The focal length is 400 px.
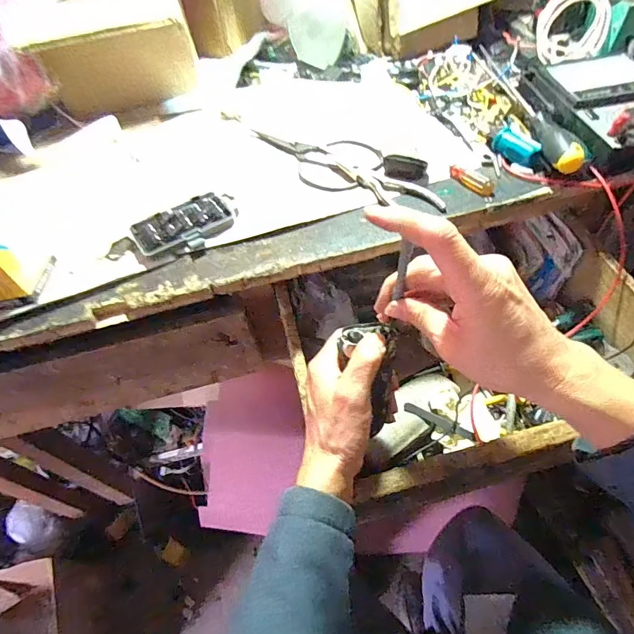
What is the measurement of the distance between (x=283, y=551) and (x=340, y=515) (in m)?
0.049

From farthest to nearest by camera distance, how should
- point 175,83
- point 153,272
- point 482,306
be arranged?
point 175,83
point 153,272
point 482,306

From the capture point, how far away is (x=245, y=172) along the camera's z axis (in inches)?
19.44

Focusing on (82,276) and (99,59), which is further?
(99,59)

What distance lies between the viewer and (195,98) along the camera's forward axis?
621 mm

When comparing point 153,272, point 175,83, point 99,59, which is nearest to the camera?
point 153,272

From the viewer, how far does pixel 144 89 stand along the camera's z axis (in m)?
0.600

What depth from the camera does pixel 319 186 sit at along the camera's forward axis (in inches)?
18.36

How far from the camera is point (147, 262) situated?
412 millimetres

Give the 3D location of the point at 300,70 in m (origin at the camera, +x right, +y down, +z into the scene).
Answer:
(-0.027, -0.400, 0.643)

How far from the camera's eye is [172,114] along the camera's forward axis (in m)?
0.612

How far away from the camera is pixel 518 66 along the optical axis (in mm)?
570

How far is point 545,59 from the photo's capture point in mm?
557

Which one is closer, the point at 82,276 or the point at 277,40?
the point at 82,276

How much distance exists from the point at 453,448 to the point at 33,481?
857 millimetres

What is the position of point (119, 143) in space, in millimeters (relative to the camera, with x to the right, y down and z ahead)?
(-283, -249, 569)

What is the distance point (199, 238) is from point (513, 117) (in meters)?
0.425

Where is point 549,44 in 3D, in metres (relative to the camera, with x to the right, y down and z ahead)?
(0.324, -0.380, 0.553)

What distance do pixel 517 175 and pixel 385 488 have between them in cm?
36.1

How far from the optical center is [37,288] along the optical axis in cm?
40.1

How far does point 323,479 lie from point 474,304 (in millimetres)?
172

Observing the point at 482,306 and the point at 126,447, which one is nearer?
the point at 482,306

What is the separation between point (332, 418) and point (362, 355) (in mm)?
56
